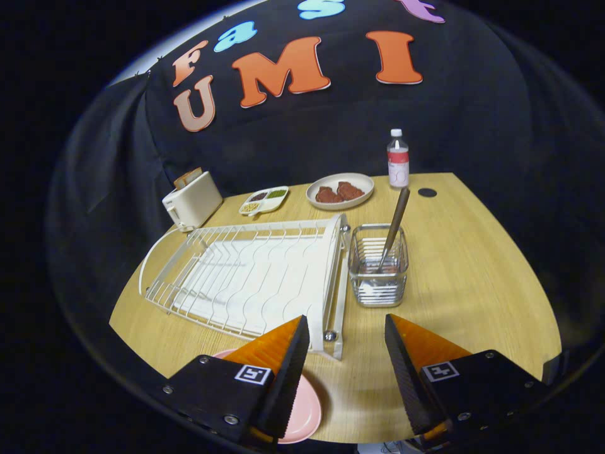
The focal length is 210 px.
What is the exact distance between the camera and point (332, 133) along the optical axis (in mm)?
615

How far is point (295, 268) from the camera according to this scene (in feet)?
1.208

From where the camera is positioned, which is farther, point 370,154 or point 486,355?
point 370,154

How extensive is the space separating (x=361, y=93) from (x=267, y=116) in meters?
0.331

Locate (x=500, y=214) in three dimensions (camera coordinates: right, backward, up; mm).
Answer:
(781, -545, 71)

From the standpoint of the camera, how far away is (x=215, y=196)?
737mm

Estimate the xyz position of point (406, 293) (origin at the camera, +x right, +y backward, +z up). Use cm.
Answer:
(14.7, -25.9, -11.2)

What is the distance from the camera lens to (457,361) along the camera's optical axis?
0.050 meters

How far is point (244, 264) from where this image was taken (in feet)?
1.370

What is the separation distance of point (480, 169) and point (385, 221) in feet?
1.626

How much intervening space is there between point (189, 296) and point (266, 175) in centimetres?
59.4

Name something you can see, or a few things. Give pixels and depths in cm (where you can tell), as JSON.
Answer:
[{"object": "basket", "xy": [377, 278], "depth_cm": 22.3}, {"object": "pink plate", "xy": [305, 410]}]

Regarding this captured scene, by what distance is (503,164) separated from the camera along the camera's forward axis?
1.425 ft

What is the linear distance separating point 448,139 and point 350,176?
1.204 ft

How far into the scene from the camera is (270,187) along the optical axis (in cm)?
83.9

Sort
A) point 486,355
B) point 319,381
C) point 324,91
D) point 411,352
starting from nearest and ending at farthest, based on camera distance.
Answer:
point 486,355 < point 411,352 < point 319,381 < point 324,91

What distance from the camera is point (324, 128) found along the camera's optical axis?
2.001 ft

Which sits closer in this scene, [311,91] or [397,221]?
[397,221]
